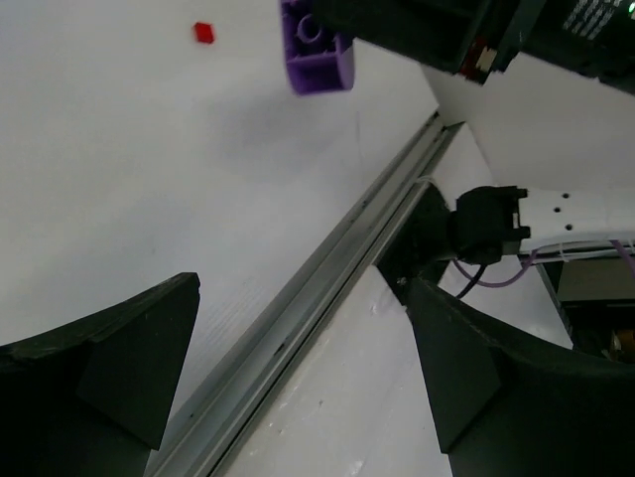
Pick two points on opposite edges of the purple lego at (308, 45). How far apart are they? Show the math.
Real size ≈ 3.8 cm
Endpoints: (284, 48), (352, 42)
Size in pixels = sqrt((352 - 284)^2 + (48 - 42)^2) = 68 px
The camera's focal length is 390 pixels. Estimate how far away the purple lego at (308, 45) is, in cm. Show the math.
Distance = focal length * real size / size in pixels = 390 * 3.8 / 68 = 21.8 cm
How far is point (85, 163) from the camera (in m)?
0.294
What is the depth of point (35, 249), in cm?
26.5
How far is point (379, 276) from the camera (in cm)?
48.3
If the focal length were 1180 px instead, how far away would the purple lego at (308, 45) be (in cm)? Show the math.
Distance = focal length * real size / size in pixels = 1180 * 3.8 / 68 = 65.9 cm
